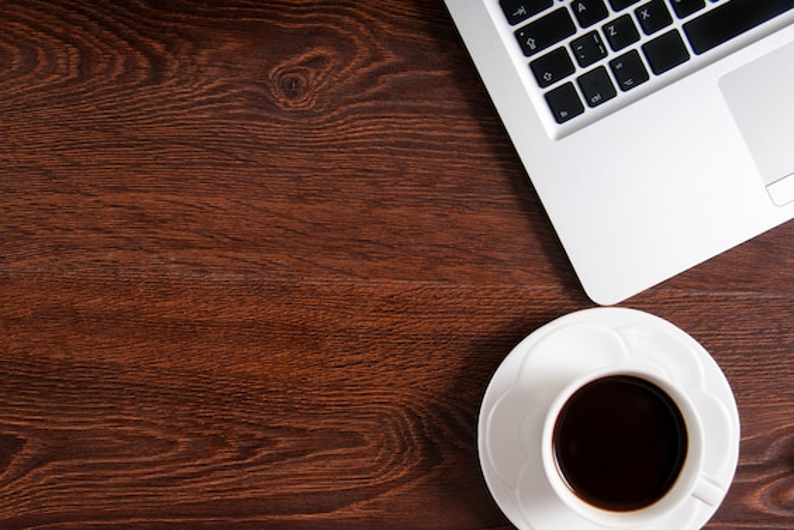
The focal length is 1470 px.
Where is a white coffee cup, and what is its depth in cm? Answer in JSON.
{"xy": [620, 447], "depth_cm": 73.8}
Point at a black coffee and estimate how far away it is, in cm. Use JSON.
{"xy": [620, 443], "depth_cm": 73.8}
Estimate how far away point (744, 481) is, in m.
0.76
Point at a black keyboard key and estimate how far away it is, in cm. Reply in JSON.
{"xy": [545, 31], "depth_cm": 72.1}
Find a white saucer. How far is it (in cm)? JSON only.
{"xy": [549, 378], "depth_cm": 73.9}
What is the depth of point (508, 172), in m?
0.76
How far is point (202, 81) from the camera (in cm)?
76.3
